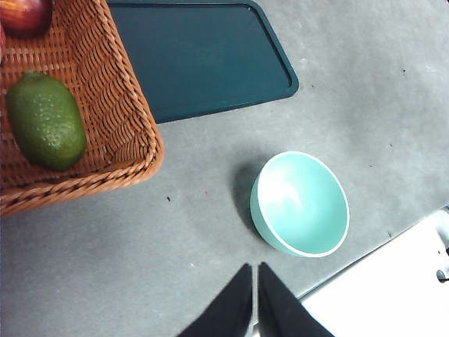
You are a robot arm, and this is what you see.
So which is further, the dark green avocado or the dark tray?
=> The dark tray is farther.
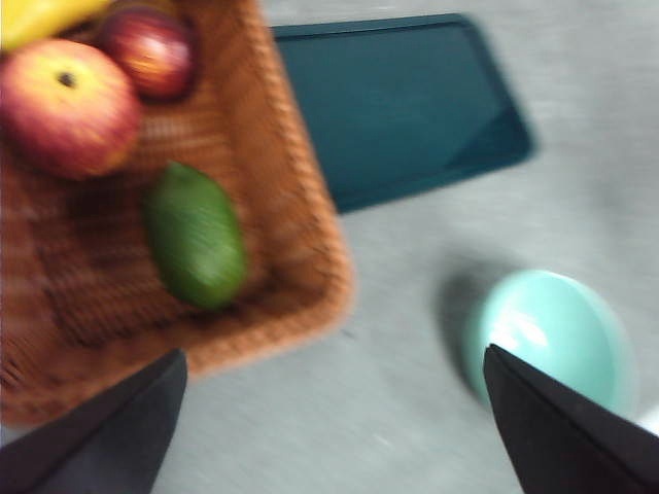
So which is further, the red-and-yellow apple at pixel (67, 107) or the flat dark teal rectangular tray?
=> The flat dark teal rectangular tray is farther.
